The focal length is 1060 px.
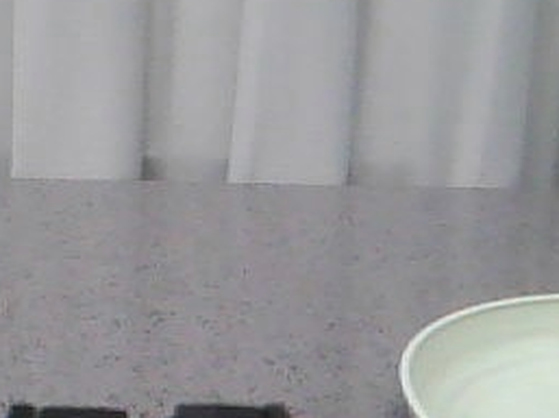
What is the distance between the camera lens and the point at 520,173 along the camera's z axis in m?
0.753

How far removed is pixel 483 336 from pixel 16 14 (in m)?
0.399

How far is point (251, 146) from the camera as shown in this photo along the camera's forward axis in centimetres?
72.3

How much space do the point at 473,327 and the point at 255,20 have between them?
1.100ft

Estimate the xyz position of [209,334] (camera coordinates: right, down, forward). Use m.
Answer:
(-0.030, 0.054, 0.459)

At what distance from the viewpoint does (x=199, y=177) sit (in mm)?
743

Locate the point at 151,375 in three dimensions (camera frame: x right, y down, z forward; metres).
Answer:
(-0.050, 0.066, 0.416)

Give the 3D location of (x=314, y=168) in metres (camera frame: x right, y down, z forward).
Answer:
(0.023, -0.027, 0.732)

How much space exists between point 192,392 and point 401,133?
1.248 ft

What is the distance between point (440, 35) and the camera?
719 mm

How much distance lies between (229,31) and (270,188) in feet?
0.353

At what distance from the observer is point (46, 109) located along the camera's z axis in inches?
27.68

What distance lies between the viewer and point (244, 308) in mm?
494

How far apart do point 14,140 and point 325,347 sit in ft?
1.112

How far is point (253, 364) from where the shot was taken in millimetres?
430

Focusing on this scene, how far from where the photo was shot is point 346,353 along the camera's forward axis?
1.460 feet

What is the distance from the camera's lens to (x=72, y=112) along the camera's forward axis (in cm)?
70.6

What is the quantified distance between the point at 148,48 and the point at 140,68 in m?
0.017
